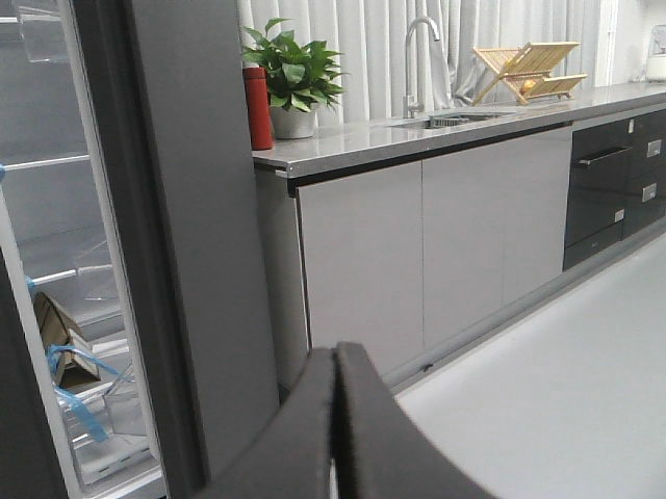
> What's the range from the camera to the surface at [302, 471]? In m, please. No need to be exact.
About 0.07 meters
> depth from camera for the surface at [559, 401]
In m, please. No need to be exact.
About 1.60 meters
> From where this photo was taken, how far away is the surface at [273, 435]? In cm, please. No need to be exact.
About 8 centimeters
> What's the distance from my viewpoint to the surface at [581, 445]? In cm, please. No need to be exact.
About 143 centimeters
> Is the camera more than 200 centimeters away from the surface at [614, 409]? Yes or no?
No
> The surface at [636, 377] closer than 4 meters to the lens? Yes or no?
Yes
